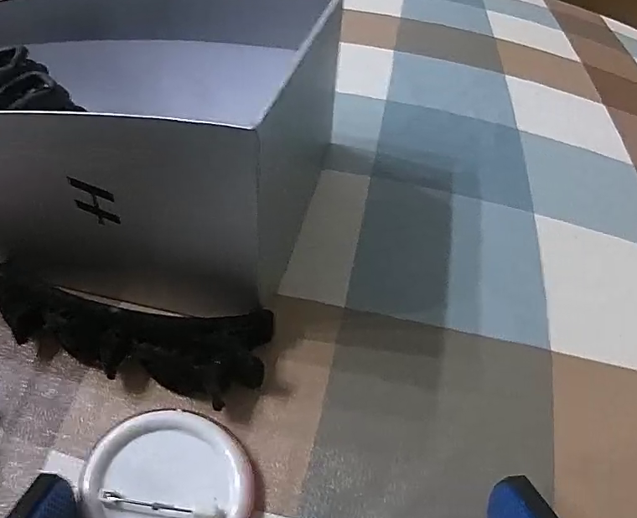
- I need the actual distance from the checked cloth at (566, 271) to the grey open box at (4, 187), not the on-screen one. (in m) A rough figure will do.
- Around 0.18 m, point to point.
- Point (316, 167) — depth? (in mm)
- Maybe 178 mm.
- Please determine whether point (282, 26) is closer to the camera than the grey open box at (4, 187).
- No.
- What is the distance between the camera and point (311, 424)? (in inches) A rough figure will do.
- It's about 5 in away.
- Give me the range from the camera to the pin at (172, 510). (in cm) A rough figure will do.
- About 10 cm from the camera.
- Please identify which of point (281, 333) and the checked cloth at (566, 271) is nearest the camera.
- The nearer one is point (281, 333).
